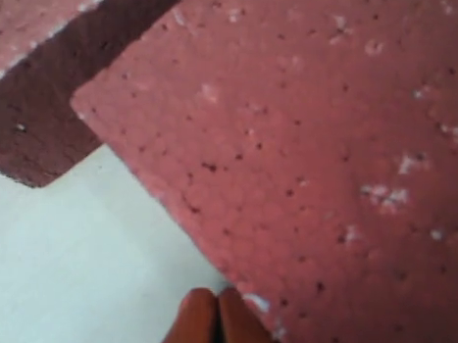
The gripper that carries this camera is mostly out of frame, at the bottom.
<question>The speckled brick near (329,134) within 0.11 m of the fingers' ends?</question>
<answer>Yes.</answer>
